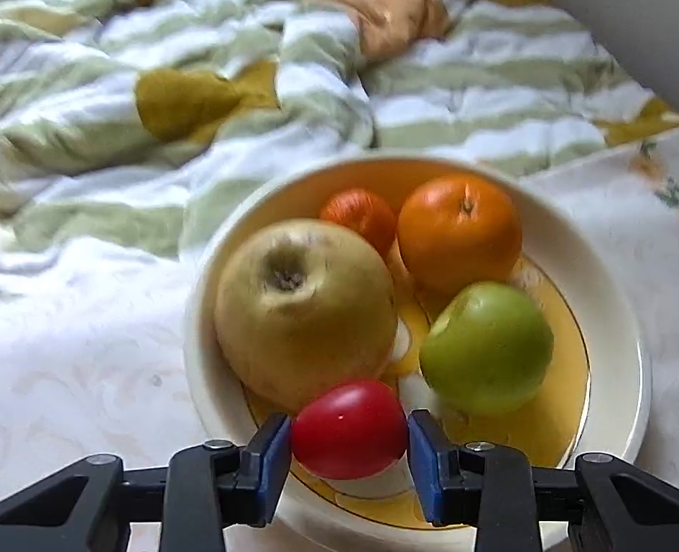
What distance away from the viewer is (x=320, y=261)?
184 mm

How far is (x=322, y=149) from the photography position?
0.49 m

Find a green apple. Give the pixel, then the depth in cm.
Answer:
[487,348], 18.5 cm

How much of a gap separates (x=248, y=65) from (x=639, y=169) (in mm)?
506

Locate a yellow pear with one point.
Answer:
(304, 305)

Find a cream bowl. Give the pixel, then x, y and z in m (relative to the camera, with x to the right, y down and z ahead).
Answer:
(627, 356), at (0.128, 0.035, 0.213)

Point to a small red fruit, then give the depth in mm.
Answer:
(348, 429), 130 mm

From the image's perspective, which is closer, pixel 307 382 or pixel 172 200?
pixel 307 382

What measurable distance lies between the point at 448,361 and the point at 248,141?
0.38 m

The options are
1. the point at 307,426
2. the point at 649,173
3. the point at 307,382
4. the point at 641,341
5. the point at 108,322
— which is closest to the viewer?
the point at 307,426

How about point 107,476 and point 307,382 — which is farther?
point 307,382

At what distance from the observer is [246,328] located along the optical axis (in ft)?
0.60

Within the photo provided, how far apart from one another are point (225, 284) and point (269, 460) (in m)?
0.09

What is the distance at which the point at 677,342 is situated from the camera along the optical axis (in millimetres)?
253

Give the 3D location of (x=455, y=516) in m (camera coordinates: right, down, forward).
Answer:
(0.023, 0.048, 0.098)

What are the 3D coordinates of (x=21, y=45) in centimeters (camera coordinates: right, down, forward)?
(-45.6, -33.5, 61.9)

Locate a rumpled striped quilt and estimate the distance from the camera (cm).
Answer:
(207, 39), 71.7 cm

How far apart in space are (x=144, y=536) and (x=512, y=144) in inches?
20.98

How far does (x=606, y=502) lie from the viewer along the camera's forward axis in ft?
0.25

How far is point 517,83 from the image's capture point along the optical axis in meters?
0.71

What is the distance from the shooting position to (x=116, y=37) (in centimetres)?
73.9

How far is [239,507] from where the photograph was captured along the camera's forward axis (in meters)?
0.10
